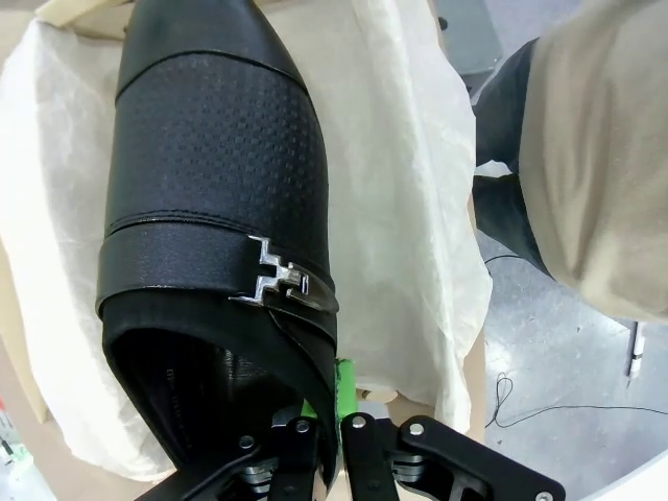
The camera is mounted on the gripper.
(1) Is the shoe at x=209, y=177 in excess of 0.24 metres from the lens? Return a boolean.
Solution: False
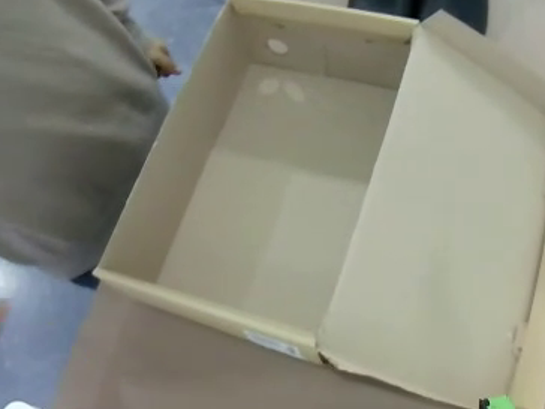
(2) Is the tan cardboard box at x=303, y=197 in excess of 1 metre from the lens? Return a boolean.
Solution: False
